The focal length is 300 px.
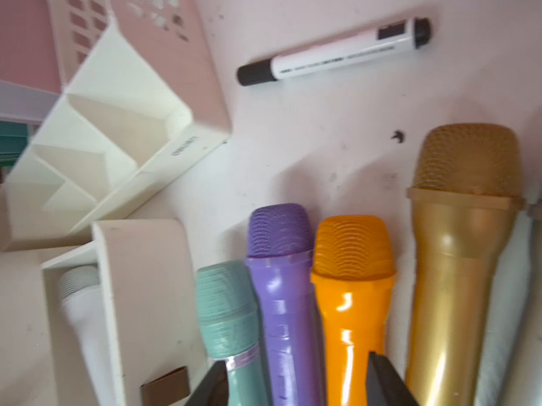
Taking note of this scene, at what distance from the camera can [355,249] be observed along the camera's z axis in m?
0.155

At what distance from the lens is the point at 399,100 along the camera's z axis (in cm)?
18.1

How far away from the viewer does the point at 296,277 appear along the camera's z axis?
184mm

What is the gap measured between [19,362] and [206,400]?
30.5 centimetres

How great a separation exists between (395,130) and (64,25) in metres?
0.295

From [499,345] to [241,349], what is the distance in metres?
0.161

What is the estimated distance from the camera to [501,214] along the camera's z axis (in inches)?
4.64

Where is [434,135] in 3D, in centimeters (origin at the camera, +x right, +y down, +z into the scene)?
(7.9, -3.1, 13.8)

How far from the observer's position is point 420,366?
0.461 ft

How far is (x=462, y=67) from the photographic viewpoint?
160 mm

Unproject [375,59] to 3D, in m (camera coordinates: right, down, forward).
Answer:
(0.069, -0.088, 0.191)

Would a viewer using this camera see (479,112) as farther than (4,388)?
No

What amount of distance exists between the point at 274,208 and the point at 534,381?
0.146 metres

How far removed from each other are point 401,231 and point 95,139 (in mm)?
307

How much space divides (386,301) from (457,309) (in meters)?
0.036

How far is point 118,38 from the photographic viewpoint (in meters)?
0.219

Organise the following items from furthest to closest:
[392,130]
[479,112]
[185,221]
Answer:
[185,221]
[392,130]
[479,112]

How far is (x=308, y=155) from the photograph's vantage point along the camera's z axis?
0.220 meters

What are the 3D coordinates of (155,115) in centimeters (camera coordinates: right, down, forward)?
(-11.5, -8.2, 31.5)

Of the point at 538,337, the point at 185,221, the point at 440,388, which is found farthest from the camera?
the point at 185,221

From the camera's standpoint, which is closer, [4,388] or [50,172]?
[4,388]

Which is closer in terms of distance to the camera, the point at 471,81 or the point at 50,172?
the point at 471,81

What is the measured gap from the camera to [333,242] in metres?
0.163
